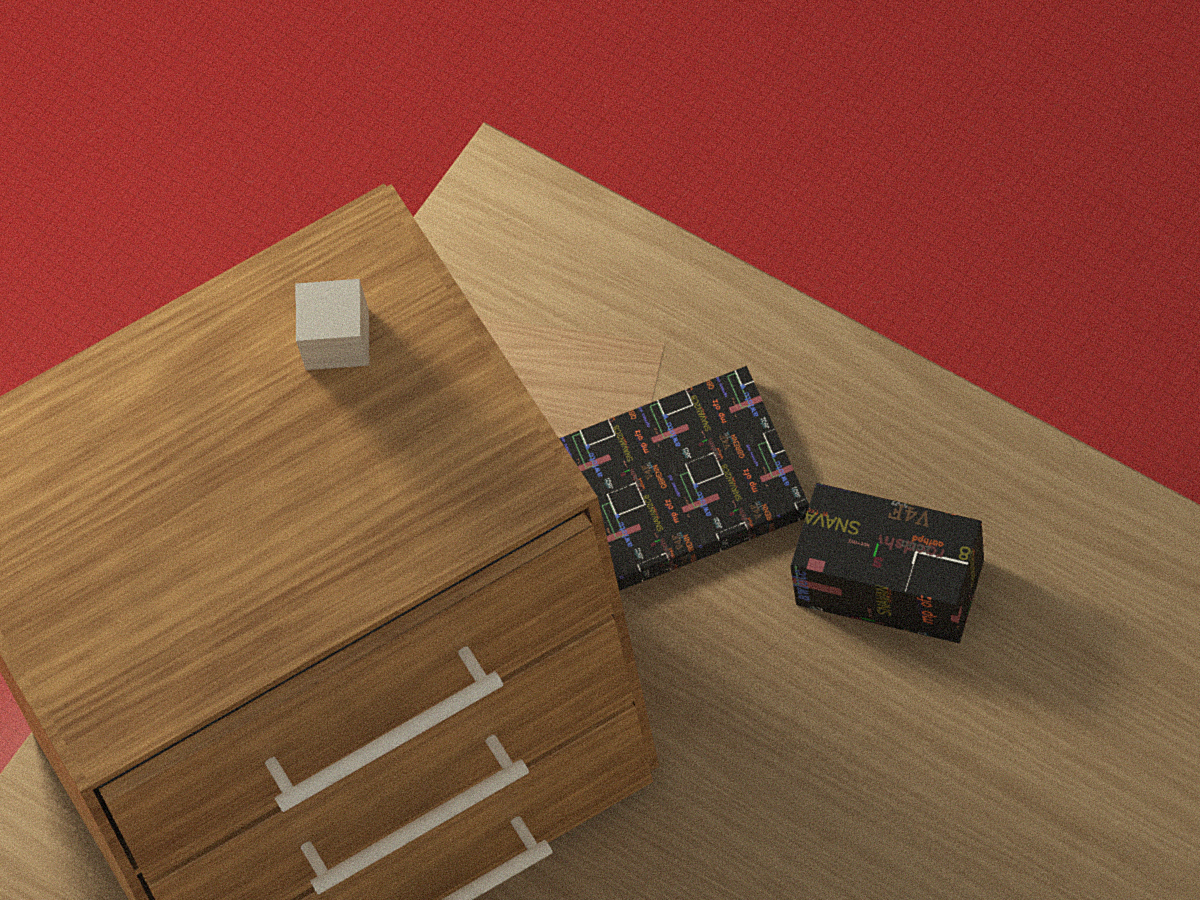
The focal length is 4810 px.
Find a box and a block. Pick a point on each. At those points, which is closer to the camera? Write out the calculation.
Box: at (887, 562), depth ≈ 348.7 cm
Block: at (332, 324), depth ≈ 312.5 cm
Comparison: 312.5 < 348.7
Answer: block
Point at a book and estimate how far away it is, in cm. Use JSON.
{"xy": [688, 476], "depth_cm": 358.9}
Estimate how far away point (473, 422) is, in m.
3.131
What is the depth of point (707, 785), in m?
3.501
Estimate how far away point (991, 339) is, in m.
4.333
